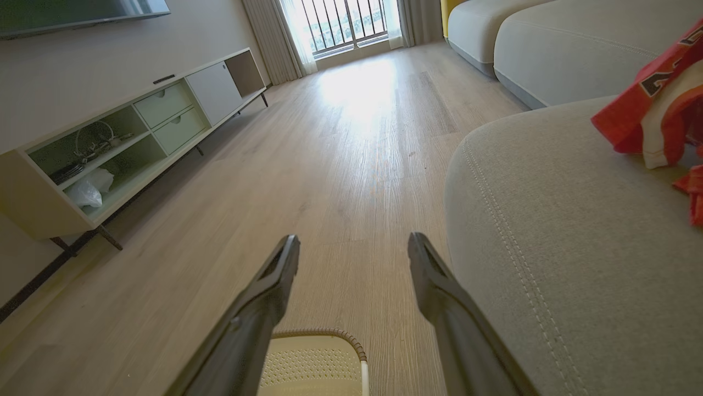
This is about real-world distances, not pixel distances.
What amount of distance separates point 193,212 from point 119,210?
0.591 metres

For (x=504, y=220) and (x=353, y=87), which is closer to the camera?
(x=504, y=220)

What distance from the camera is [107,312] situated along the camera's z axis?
0.834m

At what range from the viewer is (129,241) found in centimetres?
116.0

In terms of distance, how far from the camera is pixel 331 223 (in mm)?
884

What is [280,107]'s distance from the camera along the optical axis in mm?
2244

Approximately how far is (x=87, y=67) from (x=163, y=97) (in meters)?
0.412

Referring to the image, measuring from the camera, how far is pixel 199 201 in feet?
4.182

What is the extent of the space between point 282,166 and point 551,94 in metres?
1.098

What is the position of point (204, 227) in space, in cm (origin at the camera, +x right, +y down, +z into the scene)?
(-58.1, 12.3, 107.3)

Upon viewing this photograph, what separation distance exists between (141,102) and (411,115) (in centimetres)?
126.8

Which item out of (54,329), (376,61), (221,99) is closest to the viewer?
(54,329)

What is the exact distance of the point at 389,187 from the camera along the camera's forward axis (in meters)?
0.943

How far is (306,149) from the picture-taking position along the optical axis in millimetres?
1414

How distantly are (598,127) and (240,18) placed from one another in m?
3.240

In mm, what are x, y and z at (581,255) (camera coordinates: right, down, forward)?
(178, 45, 204)

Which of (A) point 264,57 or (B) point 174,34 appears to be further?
(A) point 264,57

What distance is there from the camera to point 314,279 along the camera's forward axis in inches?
28.07

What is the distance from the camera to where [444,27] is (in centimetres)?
223.6

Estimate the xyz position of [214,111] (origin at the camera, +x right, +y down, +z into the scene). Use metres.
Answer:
(-0.810, -0.507, 1.607)

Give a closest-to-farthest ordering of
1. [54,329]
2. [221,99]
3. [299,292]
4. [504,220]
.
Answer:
[504,220], [299,292], [54,329], [221,99]

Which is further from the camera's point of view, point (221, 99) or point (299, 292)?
point (221, 99)

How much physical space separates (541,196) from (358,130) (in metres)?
1.216
